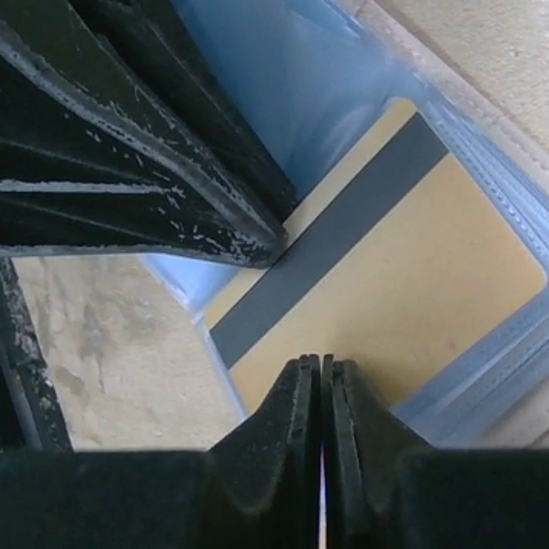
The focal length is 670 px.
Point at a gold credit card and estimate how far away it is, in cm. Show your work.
Position in the image: (408, 270)
Edge pixels: (295, 211), (428, 380)
Span in the image = sqrt((428 - 295)**2 + (380 - 211)**2) = 215 px
Actual span ~ 5.1 cm
Distance from the camera = focal length * actual span / span in the image = 670 * 5.1 / 215 = 15.9 cm
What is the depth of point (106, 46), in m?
0.120
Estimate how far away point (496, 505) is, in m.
0.032
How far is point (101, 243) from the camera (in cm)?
15.3
